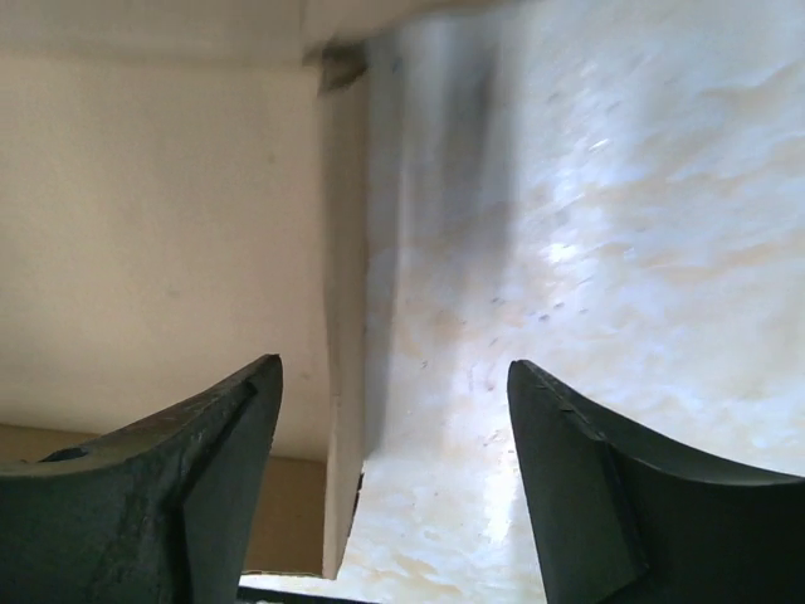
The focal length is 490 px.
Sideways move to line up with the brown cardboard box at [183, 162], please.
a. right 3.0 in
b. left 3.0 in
b
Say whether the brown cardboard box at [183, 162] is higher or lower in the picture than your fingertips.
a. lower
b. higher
b
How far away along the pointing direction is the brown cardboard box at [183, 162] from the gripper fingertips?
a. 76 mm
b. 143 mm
a
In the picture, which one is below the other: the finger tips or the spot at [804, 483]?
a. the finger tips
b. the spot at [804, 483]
b
